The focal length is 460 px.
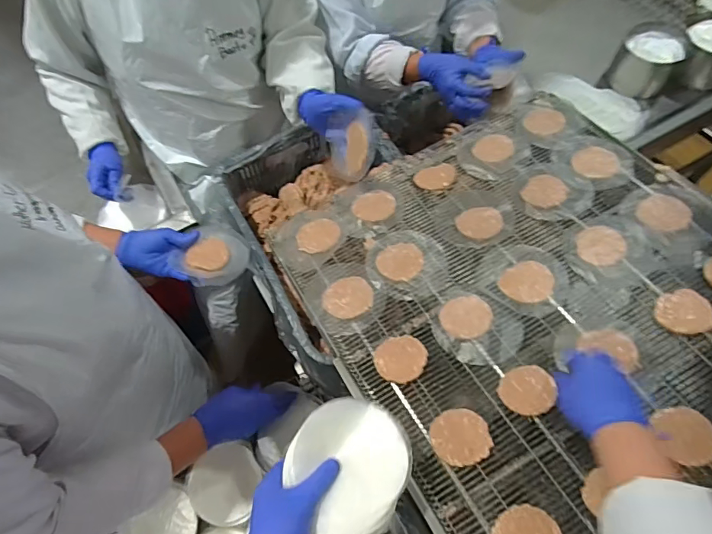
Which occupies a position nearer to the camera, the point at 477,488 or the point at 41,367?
the point at 41,367

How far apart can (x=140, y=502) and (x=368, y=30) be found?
37.92 inches

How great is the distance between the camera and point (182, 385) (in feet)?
2.689

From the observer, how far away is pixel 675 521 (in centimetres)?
37.7

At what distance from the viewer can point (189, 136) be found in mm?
953

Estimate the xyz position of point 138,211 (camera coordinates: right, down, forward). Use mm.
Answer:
(-466, -118, 962)

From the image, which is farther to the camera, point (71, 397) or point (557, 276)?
point (557, 276)

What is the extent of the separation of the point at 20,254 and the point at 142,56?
491 mm

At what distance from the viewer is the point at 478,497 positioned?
555 mm

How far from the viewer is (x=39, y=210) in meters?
0.570

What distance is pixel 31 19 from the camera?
82.3 centimetres

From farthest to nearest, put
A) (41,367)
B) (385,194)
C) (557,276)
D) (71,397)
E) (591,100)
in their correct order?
(591,100)
(385,194)
(557,276)
(71,397)
(41,367)

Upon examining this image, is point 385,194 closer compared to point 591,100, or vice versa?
point 385,194

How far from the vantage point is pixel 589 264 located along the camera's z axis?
710 millimetres

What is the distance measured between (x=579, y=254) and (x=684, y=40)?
2.596 feet

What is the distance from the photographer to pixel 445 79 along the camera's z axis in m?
0.908

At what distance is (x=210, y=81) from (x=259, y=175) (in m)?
0.242

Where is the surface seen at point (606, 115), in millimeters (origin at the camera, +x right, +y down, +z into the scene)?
(583, -355, 1135)

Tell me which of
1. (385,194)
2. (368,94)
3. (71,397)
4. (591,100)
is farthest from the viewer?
(591,100)

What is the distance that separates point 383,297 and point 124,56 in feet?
2.110

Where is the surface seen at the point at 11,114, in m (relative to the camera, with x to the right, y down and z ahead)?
(-0.970, -0.430, 1.240)

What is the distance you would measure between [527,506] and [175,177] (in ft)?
3.007

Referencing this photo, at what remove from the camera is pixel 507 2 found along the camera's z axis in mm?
1508
